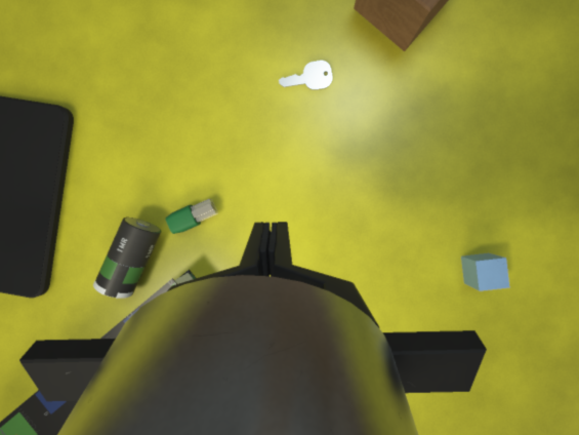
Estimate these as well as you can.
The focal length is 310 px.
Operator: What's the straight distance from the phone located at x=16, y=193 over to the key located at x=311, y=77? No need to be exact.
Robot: Approximately 23 centimetres
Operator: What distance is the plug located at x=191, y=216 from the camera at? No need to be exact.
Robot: Approximately 22 centimetres
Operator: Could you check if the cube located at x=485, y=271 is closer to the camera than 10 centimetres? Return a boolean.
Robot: False
